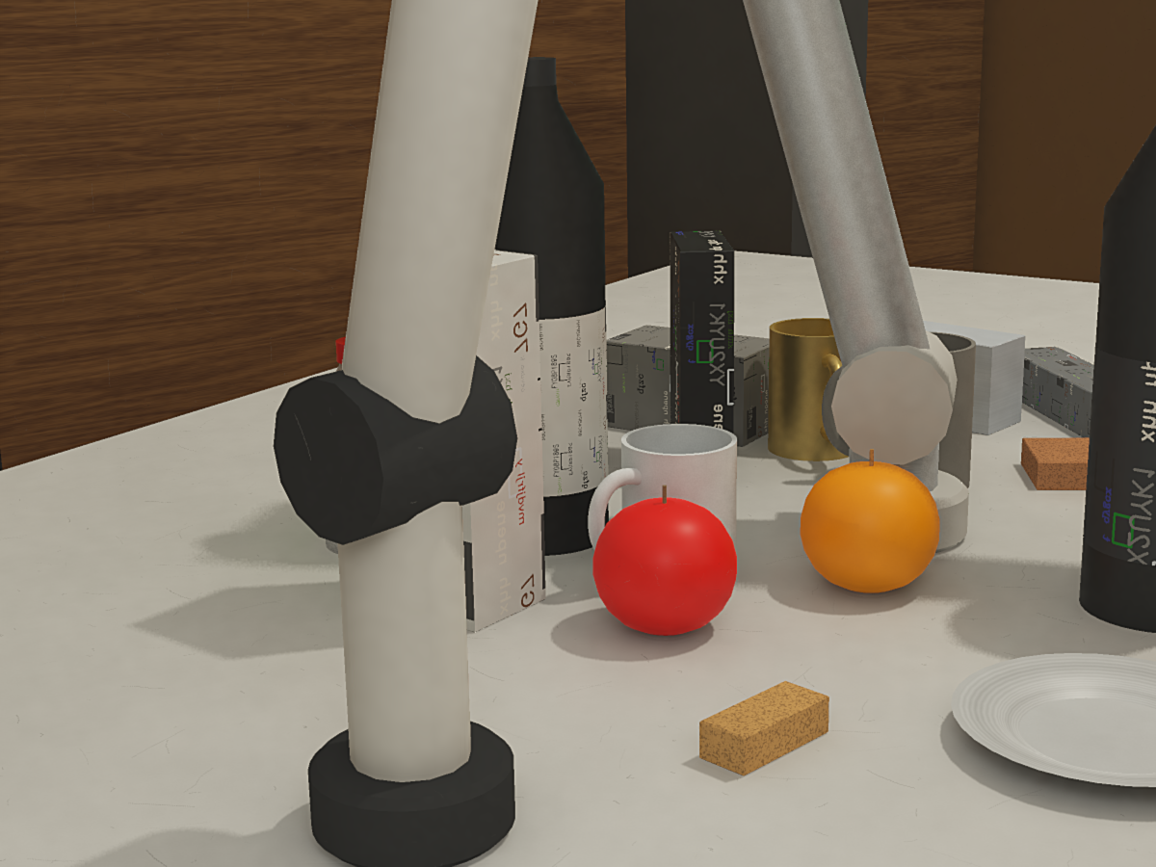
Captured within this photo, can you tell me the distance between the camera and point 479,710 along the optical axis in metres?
0.89

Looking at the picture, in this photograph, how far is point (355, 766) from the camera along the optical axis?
0.75 meters

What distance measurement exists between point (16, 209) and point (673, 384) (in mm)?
2628

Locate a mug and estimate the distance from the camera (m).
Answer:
(801,388), 1.299 m

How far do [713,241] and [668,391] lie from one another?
170 millimetres

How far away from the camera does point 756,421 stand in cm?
136.5

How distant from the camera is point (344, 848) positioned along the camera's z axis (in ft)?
2.42

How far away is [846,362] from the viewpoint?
1.11 m

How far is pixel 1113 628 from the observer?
983mm

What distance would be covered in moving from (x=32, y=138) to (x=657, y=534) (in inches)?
115.36

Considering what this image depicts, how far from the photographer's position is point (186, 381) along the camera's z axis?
12.681 ft

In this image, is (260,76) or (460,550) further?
(260,76)

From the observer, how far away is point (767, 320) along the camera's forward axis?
1.80m

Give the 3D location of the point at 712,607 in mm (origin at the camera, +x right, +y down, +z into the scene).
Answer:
(74, 96, 962)

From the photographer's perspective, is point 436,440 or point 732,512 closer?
point 436,440

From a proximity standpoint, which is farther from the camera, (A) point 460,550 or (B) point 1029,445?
(B) point 1029,445

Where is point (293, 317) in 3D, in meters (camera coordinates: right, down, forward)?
(-0.653, -0.266, 3.980)

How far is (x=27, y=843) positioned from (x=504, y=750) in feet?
0.70
